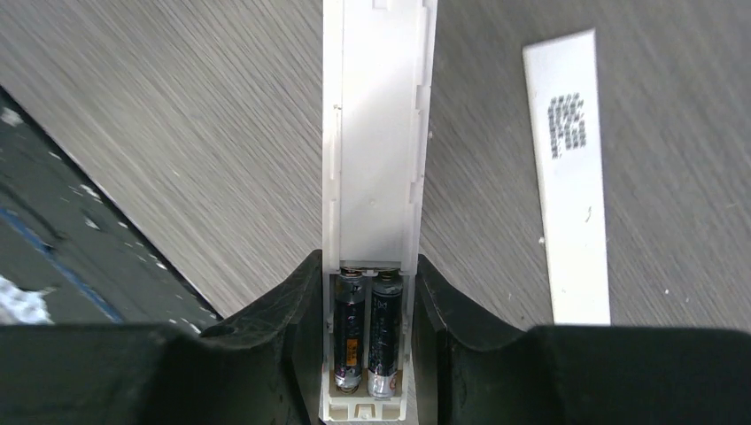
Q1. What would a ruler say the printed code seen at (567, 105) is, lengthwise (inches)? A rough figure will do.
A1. 1 inch

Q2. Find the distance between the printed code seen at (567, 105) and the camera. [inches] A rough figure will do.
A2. 7 inches

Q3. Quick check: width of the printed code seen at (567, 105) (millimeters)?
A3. 15 millimeters

